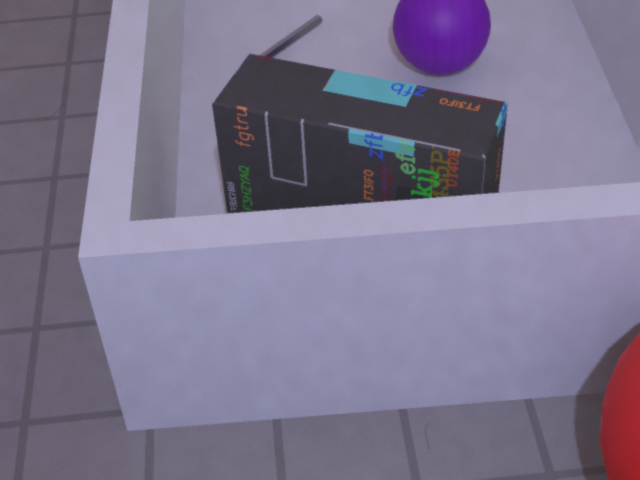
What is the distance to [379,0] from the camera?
1.591 feet

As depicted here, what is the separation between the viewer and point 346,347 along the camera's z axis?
0.30 metres

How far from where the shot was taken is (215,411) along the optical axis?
0.32 meters

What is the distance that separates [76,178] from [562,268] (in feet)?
0.67

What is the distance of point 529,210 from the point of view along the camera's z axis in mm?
276

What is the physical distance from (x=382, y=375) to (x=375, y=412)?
17 mm

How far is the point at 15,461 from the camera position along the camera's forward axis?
0.32 metres

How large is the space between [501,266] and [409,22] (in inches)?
6.50

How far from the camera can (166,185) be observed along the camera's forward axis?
0.37m

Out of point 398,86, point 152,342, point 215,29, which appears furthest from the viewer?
point 215,29

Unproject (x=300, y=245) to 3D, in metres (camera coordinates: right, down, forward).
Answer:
(-0.005, 0.001, 0.272)

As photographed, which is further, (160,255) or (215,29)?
(215,29)

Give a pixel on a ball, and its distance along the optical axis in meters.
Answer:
(441, 33), 0.414 meters

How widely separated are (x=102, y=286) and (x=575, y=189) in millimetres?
127

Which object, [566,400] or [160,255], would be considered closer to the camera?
[160,255]

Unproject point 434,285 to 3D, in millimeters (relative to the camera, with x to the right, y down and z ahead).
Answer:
(31, 12, 286)

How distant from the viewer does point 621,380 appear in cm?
26.5

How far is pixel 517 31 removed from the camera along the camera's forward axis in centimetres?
46.2
